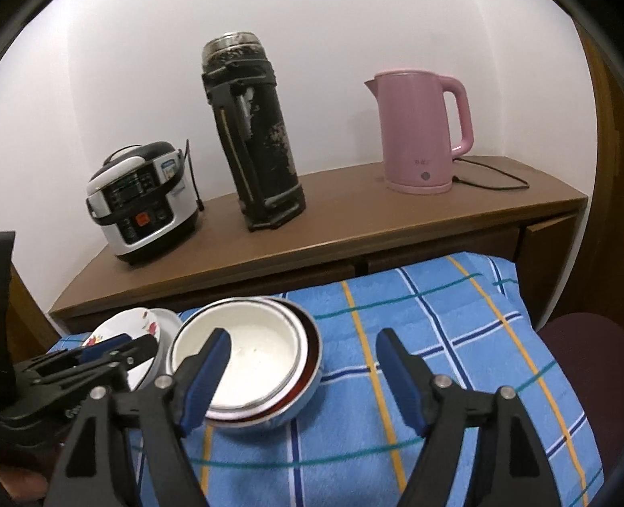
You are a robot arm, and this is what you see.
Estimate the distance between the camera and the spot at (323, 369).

about 8.4 in

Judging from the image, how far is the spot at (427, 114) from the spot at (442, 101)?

about 2.0 in

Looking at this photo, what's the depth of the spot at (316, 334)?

about 7.2 in

